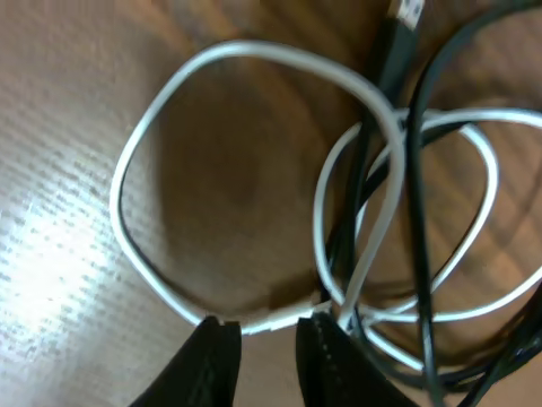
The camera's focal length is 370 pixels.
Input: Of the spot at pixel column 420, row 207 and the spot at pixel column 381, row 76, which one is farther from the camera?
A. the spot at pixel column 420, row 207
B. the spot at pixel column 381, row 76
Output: A
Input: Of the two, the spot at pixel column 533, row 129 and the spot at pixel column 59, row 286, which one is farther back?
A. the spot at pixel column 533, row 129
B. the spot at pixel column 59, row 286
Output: A
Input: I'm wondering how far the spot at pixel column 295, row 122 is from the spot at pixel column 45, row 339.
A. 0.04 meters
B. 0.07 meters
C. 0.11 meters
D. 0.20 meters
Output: C
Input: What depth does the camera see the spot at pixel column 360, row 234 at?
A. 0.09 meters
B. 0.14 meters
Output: B
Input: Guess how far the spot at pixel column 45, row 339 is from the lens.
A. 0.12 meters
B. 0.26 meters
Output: A
